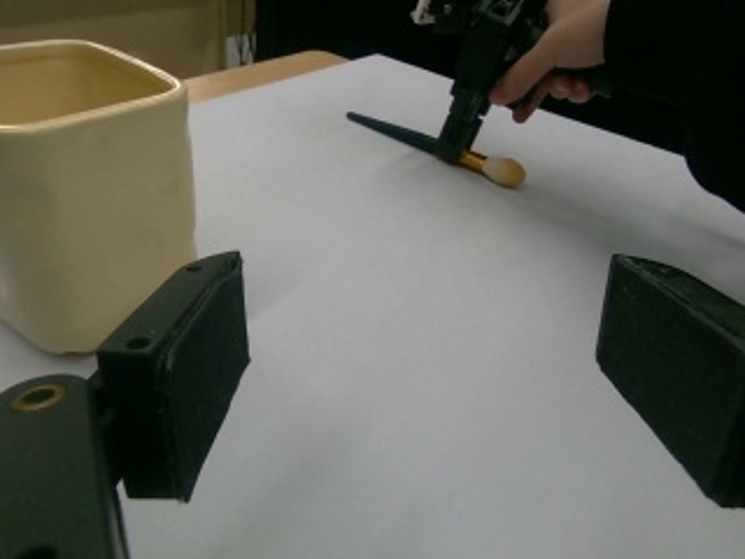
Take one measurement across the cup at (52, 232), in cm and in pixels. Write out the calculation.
Actual size ≈ 13.5 cm
Opposite edges: (30, 42), (66, 352)
Size in pixels = √((66 − 30)² + (352 − 42)²) = 312 px
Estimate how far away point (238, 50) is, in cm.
201.5
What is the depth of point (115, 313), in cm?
22.3
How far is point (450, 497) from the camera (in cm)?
20.6
